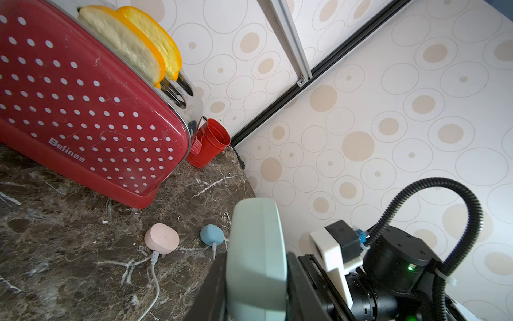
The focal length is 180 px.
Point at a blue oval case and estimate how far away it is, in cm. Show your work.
Position in the image: (212, 234)
Opposite edges: (200, 234), (224, 234)
Apparent size = 224 - 200 = 24 px
Real size ~ 5.7 cm
Distance from the camera = focal length * real size / apparent size = 180 * 5.7 / 24 = 42.8 cm
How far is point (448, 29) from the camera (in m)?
0.567
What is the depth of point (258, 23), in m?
0.468
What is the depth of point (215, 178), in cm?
59.6
